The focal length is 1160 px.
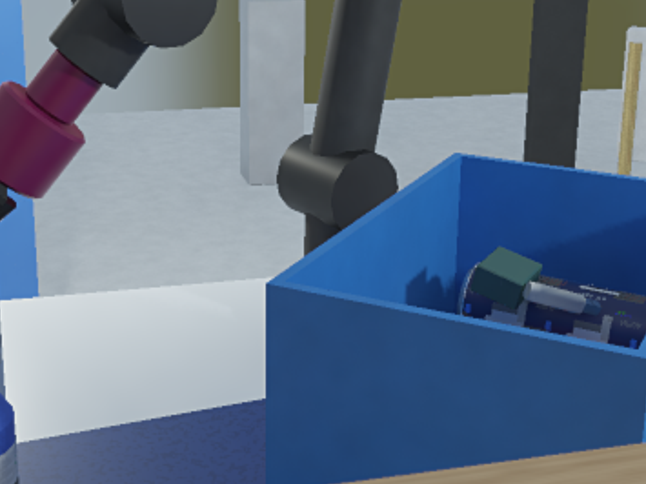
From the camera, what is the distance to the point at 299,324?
0.614m

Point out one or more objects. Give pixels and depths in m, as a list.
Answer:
- block [504, 277]: 0.756 m
- plug [561, 299]: 0.754 m

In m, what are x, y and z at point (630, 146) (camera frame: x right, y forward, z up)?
(0.652, 2.458, 0.202)

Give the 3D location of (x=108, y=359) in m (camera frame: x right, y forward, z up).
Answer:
(-0.191, 1.040, -0.104)

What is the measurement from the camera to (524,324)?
0.787m

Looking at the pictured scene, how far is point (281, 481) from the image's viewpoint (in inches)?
25.62

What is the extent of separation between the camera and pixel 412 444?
23.86 inches

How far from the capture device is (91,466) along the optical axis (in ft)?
2.832

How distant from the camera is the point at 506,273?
2.493 ft

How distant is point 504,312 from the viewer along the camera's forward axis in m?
0.792

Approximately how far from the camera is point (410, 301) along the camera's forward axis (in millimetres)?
808

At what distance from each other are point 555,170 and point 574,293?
0.113 meters
